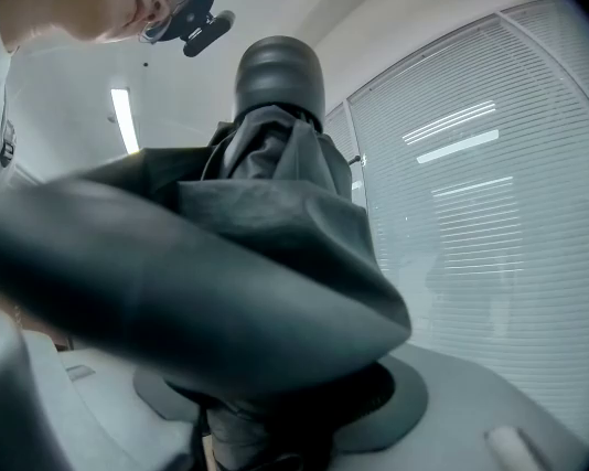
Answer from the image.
Estimate how far from the lens the spot at (419, 226) is. Measure in inches. Tell me briefly.
=> It's 25.7 inches away.
What's the camera's distance to the spot at (339, 127)? Measure in inches. Tell me briefly.
=> About 46.4 inches.
Who is nearer to the camera, the spot at (363, 196) or the spot at (404, 237)? Tell me briefly.
=> The spot at (404, 237) is nearer the lens.
Is the spot at (415, 263) more than 11 inches from where the picture was taken?
=> yes
Checking: how far is the spot at (404, 237) from the spot at (339, 127)? Measure in inches. Tell me briefly.
=> I'd say 38.6 inches.
Need depth of the spot at (387, 141) from the camera. Measure in inches. Tell me briefly.
=> Roughly 32.6 inches from the viewpoint.
Is the spot at (376, 135) in excess of 20 inches from the lens?
=> yes
